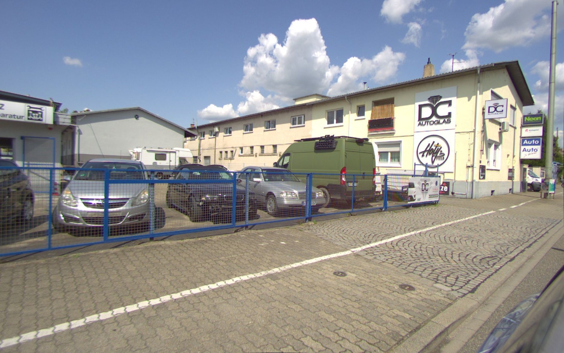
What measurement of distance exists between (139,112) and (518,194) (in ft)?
114

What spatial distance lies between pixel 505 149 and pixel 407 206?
13.7m

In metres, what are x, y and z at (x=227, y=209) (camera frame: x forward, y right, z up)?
(5.99, -1.05, -0.71)

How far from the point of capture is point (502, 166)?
772 inches

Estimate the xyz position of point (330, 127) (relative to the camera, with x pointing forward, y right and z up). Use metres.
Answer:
(24.97, 4.51, 3.79)

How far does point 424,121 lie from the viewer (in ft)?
62.5

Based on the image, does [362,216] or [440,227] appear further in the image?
[362,216]

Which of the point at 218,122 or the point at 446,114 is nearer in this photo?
the point at 446,114

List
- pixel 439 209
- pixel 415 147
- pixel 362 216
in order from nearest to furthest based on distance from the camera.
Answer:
pixel 362 216, pixel 439 209, pixel 415 147

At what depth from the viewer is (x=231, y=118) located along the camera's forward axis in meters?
36.0

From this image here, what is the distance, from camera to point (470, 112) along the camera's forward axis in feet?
56.0

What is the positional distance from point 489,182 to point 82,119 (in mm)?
34047

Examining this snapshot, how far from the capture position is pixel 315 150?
11.2m

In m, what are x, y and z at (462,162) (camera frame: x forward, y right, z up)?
(17.38, 10.99, 0.62)

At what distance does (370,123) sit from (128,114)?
24.7 meters

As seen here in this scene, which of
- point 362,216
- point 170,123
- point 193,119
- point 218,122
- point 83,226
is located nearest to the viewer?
point 83,226

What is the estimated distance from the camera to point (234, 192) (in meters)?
6.04

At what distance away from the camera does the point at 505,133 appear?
1972 centimetres

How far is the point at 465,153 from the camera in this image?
17.3 meters

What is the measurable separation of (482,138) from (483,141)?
18 centimetres

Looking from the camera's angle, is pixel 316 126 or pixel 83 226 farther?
pixel 316 126

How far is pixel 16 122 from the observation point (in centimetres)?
1081

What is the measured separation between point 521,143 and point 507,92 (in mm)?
5674
